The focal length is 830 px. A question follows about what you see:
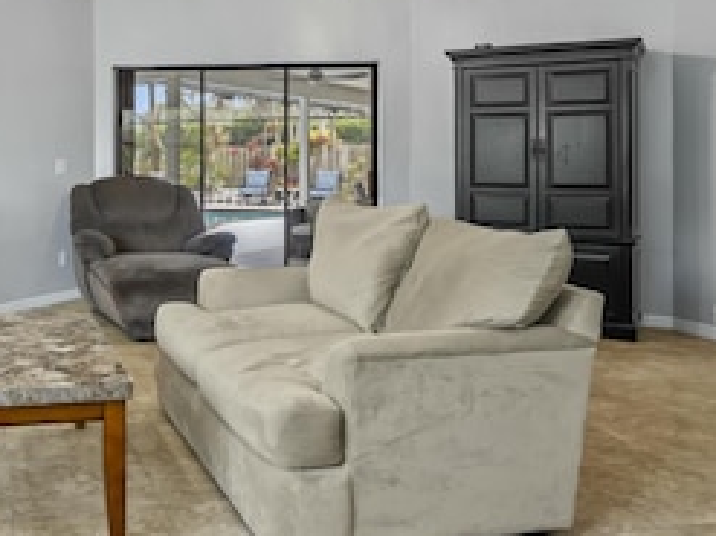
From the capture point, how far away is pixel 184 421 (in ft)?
10.4

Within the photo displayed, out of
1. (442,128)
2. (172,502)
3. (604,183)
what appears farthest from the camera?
(442,128)

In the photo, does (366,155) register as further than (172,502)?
Yes

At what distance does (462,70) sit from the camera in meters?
5.82

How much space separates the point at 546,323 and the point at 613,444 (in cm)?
122

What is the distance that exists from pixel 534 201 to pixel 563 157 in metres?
0.33

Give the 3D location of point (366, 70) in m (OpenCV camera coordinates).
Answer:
(0.05, -1.60, 6.75)

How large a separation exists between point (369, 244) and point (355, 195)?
12.0ft

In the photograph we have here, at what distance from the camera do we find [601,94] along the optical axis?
5515mm

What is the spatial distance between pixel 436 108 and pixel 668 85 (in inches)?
59.9

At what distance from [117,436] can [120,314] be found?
8.64 ft

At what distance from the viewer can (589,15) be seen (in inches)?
241

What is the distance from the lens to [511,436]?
2631 mm

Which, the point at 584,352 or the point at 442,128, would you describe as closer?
the point at 584,352

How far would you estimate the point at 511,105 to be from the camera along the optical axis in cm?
570

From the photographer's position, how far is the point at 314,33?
6668 mm

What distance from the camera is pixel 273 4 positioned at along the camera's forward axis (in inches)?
260

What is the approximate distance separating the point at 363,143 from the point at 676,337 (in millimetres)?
2525

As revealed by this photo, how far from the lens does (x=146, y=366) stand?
4.46m

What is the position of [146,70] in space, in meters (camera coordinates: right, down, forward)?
(-1.73, -1.63, 6.53)

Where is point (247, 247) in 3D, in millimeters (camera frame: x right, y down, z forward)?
(-944, -175, 6994)

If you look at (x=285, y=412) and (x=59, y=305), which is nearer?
(x=285, y=412)

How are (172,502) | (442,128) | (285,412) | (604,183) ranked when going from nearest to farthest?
(285,412)
(172,502)
(604,183)
(442,128)
